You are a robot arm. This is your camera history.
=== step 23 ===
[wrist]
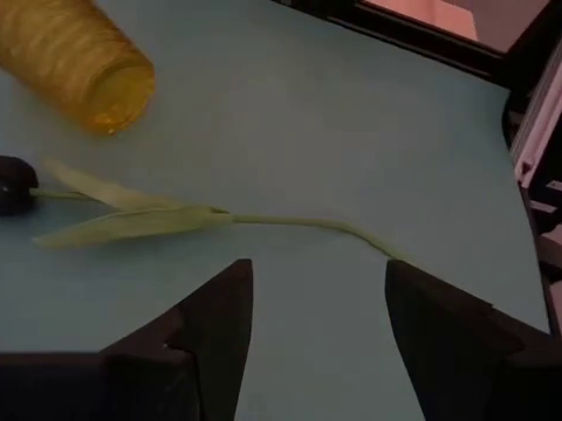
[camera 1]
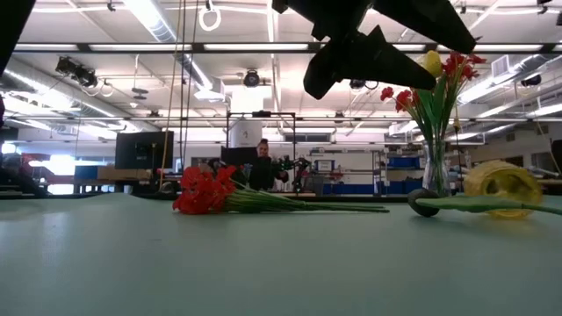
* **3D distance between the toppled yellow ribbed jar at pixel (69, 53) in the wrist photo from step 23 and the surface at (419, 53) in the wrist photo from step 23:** 12.8 inches.
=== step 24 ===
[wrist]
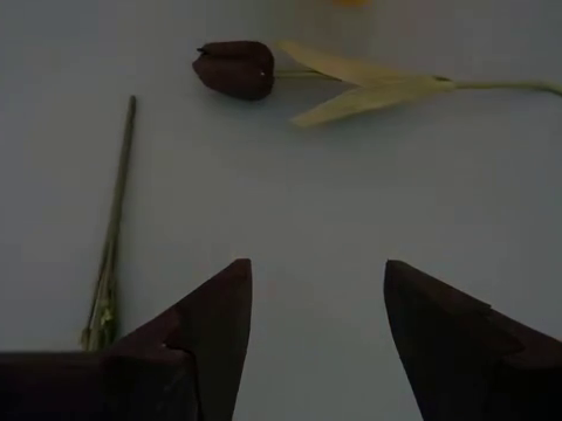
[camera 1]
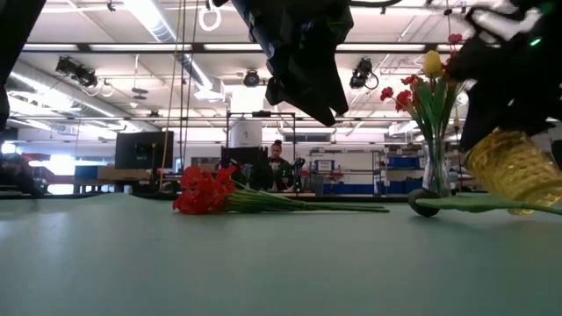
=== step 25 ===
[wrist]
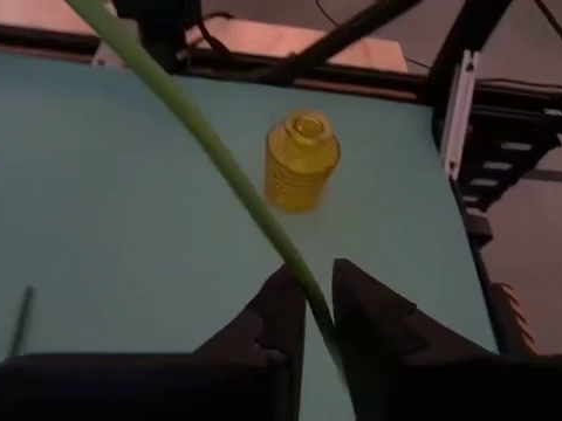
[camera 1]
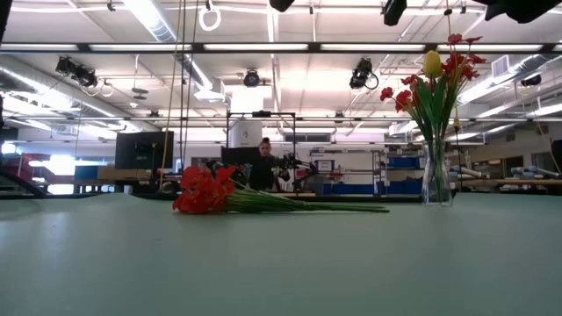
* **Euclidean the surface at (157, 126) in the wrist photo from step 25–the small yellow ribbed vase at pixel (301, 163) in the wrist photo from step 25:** 7.3 inches.
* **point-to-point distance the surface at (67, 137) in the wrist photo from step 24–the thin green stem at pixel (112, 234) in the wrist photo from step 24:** 2.6 inches.
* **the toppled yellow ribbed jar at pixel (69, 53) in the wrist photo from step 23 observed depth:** 8.7 inches.
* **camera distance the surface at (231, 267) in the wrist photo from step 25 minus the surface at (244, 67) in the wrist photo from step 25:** -5.1 inches.
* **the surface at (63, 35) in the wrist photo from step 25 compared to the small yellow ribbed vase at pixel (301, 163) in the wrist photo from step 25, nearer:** The small yellow ribbed vase at pixel (301, 163) in the wrist photo from step 25.
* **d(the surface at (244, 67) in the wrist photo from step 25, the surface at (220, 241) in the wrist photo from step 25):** 9.6 inches.
